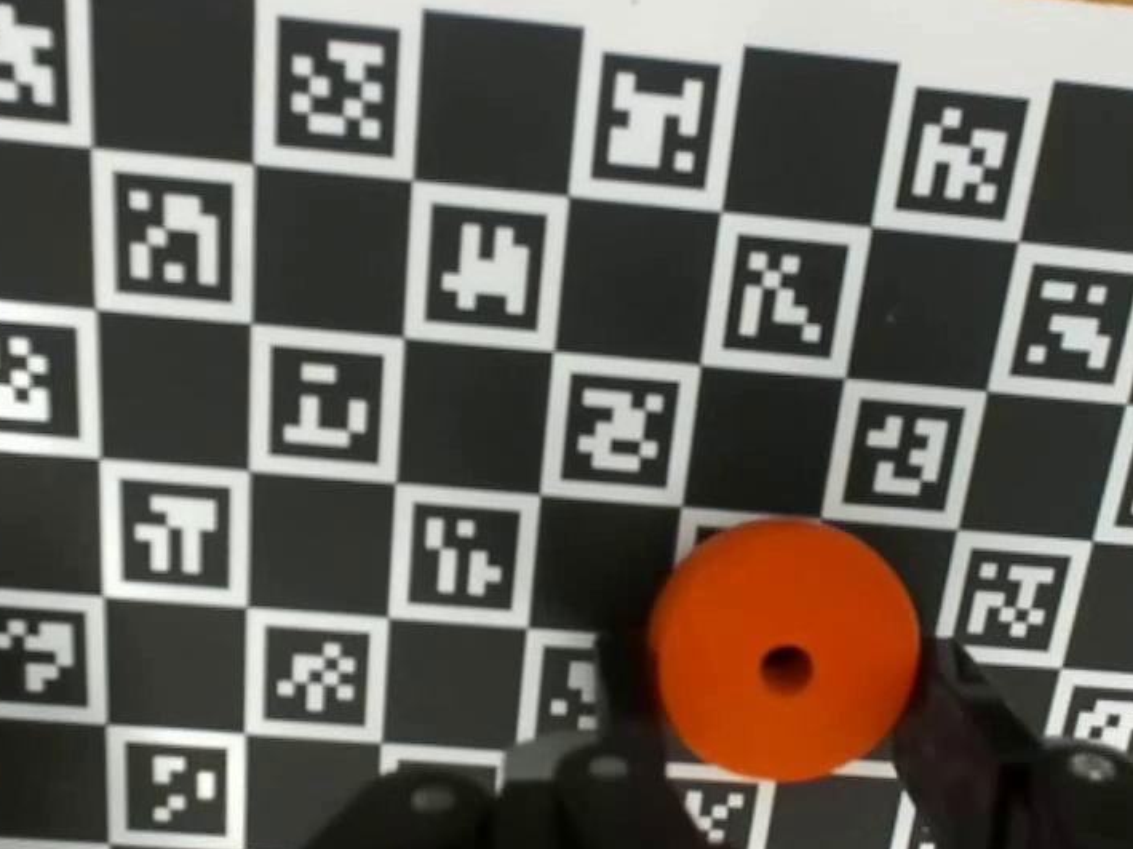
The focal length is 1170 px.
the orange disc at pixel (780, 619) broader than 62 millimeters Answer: Nope.
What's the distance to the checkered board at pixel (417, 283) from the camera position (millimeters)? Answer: Close to 153 millimeters.
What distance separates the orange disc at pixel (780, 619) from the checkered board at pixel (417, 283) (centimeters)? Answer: Somewhere around 6.5 centimeters.
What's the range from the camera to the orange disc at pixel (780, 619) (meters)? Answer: Looks like 0.155 meters.
